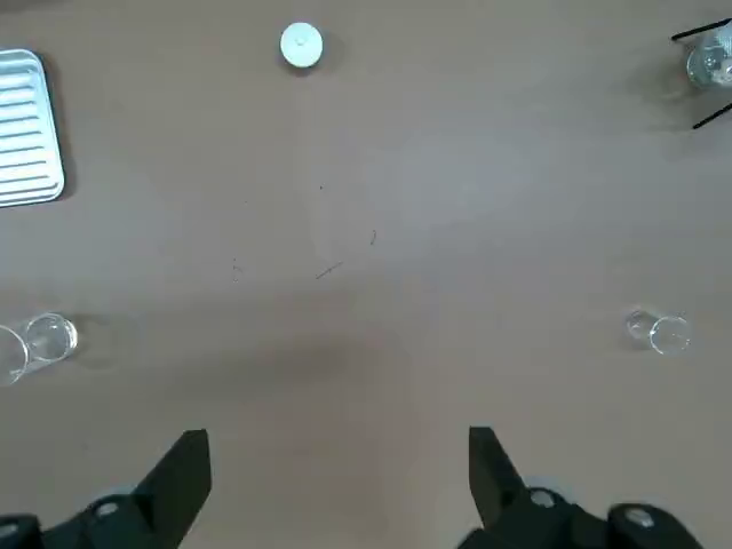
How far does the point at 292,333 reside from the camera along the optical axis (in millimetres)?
624

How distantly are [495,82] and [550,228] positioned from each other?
8.09 inches

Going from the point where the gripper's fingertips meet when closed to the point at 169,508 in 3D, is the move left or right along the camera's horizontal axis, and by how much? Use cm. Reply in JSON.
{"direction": "left", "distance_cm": 4.2}

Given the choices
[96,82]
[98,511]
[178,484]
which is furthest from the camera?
[96,82]

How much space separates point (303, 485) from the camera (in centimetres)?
64.9

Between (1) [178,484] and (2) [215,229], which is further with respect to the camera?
(2) [215,229]

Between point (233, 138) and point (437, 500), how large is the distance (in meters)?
0.588

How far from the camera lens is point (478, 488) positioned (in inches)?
5.02

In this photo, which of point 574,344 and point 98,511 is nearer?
point 98,511

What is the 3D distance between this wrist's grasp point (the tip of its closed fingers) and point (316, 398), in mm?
497

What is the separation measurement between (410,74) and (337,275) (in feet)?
0.925

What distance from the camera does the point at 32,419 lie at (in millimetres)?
651

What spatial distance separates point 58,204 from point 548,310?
2.283 feet

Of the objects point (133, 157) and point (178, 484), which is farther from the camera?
point (133, 157)

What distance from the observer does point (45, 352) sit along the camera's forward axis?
2.049 feet

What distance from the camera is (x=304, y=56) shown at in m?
0.549

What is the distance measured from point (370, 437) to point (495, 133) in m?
0.457

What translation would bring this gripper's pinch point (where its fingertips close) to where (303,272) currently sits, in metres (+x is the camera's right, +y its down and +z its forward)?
(-0.080, -0.060, 0.458)

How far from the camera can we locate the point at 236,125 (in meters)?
0.593

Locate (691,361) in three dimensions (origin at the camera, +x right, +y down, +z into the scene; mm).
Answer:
(451, 119, 612)

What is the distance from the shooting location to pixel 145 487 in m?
0.108

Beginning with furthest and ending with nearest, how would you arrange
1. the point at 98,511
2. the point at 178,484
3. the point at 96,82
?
the point at 96,82 > the point at 178,484 > the point at 98,511

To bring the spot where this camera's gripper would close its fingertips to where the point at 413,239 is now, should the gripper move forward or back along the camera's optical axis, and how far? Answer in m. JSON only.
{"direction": "forward", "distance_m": 0.448}

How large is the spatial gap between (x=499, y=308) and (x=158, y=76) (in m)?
0.558

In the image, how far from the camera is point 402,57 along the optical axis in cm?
57.7

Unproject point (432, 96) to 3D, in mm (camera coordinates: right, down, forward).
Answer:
(86, -237, 582)

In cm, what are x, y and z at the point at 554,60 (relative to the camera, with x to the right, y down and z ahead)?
(24.3, -28.2, 57.2)
